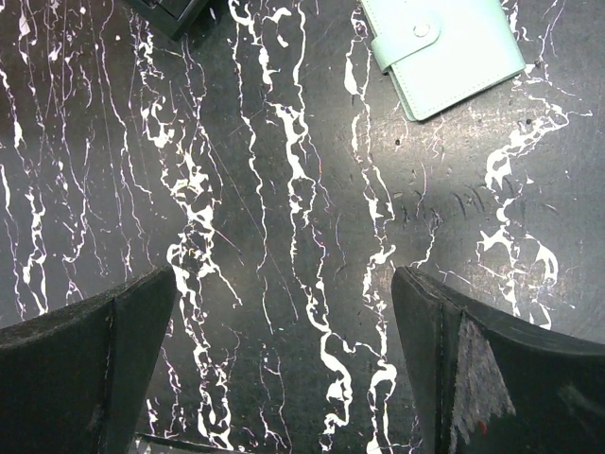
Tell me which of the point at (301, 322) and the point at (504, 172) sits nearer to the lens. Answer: point at (504, 172)
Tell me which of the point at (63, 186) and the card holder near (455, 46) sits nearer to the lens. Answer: card holder near (455, 46)
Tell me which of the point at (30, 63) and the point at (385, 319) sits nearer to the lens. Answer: point at (385, 319)
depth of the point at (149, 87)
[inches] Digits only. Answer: 13.4
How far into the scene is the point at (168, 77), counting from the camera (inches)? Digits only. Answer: 13.1
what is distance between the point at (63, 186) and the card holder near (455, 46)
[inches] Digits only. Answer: 15.5
